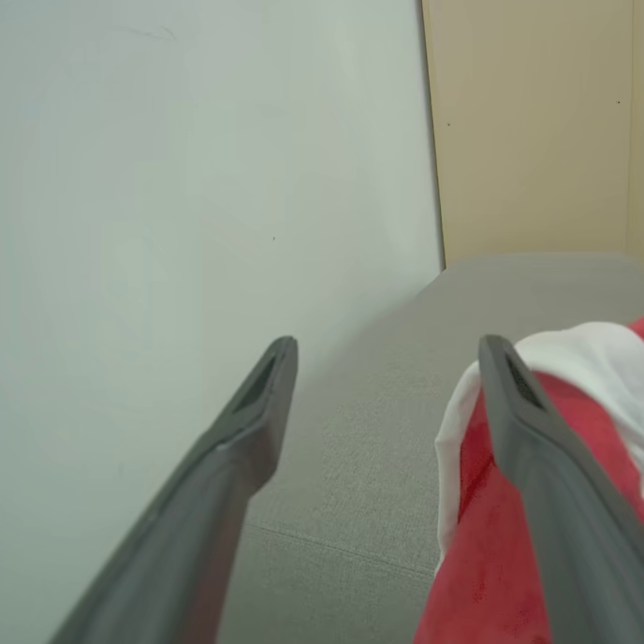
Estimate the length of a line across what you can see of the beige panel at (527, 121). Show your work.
Real span ≈ 50.9 cm
Endpoints: (432, 121), (630, 121)
Span in the image = 630 - 432 = 198 px
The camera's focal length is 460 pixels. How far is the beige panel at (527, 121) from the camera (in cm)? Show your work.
Distance from the camera = focal length * real span / span in the image = 460 * 50.9 / 198 = 118.3 cm
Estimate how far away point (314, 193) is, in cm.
89.0
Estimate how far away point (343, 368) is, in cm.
73.8
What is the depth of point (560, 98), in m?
1.186
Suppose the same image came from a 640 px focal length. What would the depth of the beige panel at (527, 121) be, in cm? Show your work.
Distance from the camera = focal length * real span / span in the image = 640 * 50.9 / 198 = 164.5 cm
